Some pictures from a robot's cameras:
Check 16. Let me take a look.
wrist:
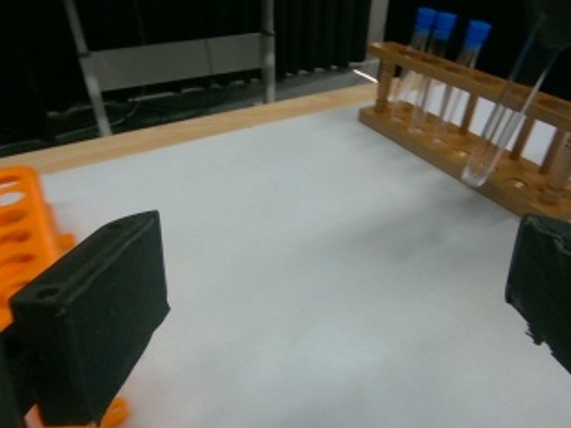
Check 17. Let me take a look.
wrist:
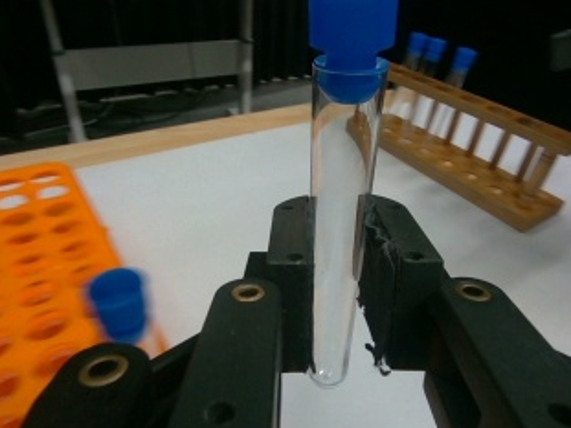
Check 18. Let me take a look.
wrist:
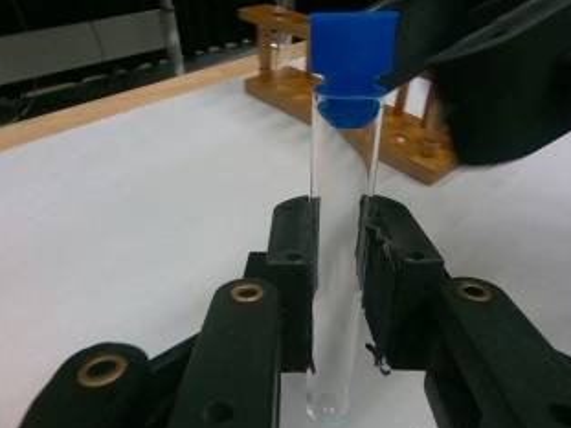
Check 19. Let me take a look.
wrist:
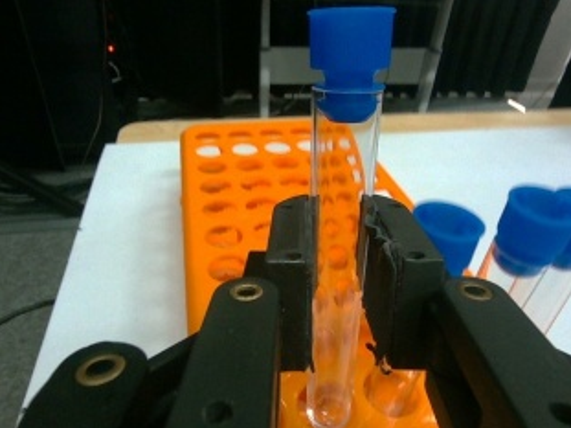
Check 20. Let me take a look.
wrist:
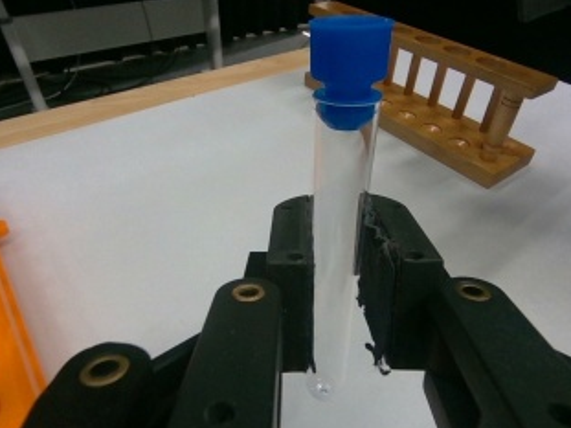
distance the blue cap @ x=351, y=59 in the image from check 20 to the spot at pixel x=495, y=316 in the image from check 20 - 5 centimeters
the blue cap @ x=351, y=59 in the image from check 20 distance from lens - 6 centimeters
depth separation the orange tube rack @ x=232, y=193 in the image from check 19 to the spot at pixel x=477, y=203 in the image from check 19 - 9 centimeters
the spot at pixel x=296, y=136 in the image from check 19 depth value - 29 centimeters
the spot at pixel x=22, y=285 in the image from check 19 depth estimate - 105 centimeters
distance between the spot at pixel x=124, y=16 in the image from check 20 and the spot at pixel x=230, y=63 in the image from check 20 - 67 centimeters
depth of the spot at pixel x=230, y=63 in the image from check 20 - 213 centimeters
